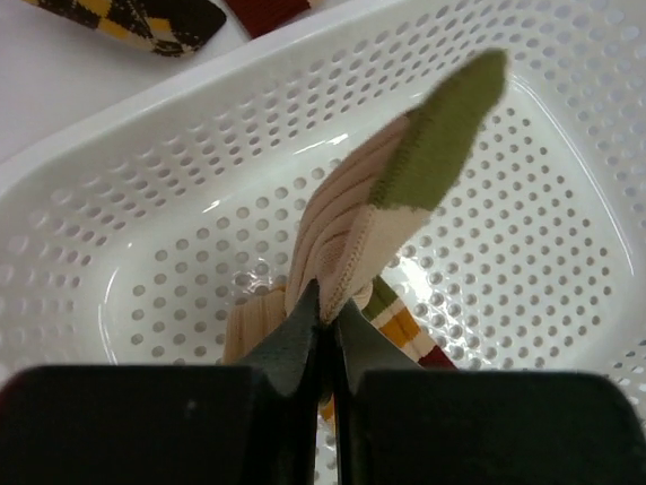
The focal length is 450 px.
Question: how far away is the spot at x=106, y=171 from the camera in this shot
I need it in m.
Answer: About 0.171 m from the camera.

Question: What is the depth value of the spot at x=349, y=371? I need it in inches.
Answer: It's about 3.0 in away.

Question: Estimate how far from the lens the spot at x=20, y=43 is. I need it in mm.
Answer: It's 239 mm away.

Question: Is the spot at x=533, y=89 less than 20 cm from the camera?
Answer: no

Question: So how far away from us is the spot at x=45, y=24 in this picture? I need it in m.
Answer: I'd estimate 0.243 m.

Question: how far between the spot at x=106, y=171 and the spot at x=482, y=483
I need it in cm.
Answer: About 17.5 cm, straight-line.

